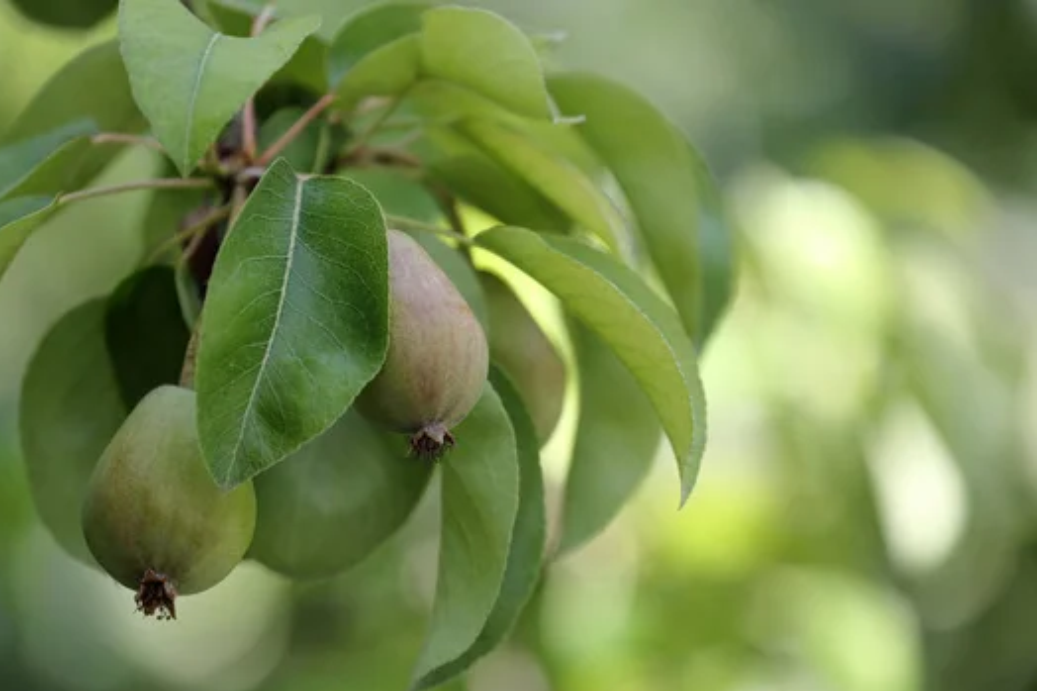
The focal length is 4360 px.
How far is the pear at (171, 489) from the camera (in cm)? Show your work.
Opposite edges: (114, 433), (227, 576)
Physical size: about 3.4 cm
Size in the image = sqrt((227 - 114)^2 + (576 - 433)^2) = 182 px
Depth = focal length * physical size / size in the image = 4360 * 3.4 / 182 = 81.5 cm
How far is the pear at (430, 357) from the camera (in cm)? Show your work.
Opposite edges: (389, 229), (434, 457)
Physical size: about 4.4 cm
Size in the image = sqrt((434 - 389)^2 + (457 - 229)^2) = 232 px
Depth = focal length * physical size / size in the image = 4360 * 4.4 / 232 = 82.7 cm
